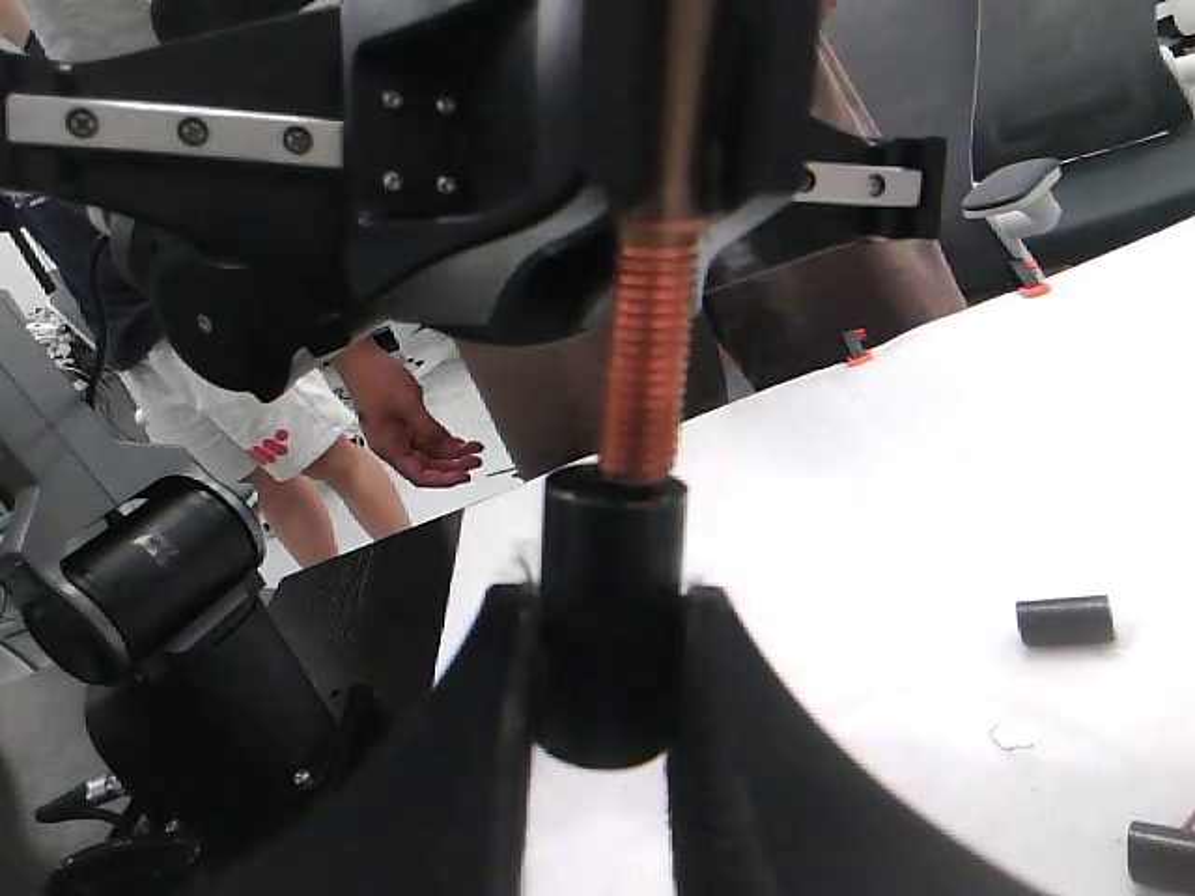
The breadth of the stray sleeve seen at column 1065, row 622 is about 1.9 cm.
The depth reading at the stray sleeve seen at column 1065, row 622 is 35.8 cm.
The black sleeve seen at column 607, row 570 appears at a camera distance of 10.4 cm.
